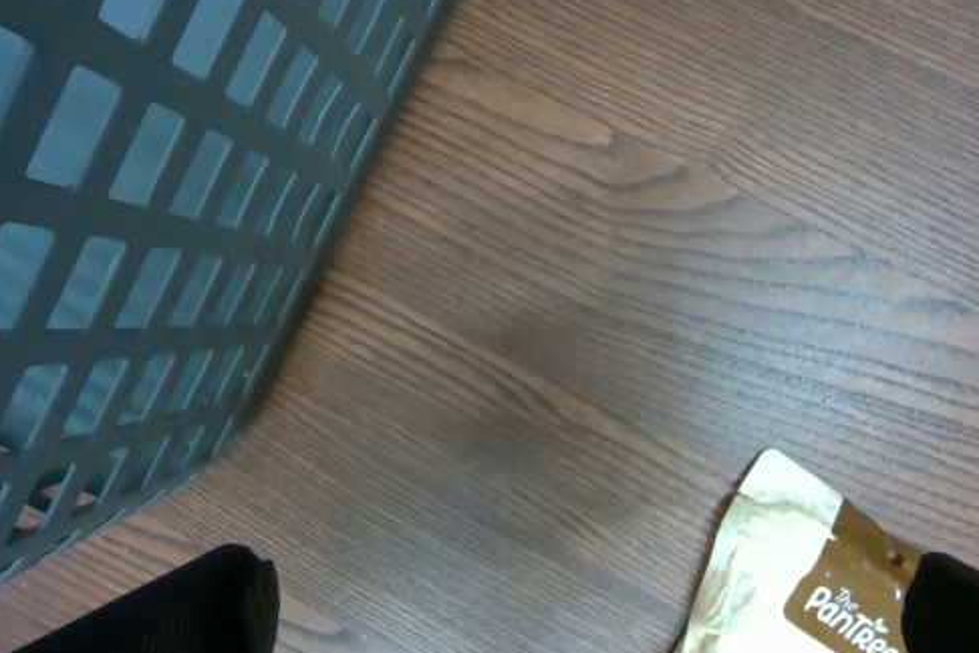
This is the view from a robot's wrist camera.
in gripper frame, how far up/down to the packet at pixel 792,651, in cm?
17.9 cm down.
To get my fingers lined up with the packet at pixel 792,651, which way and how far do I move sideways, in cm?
9.7 cm to the right.
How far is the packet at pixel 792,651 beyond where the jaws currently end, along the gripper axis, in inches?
5.3 in.
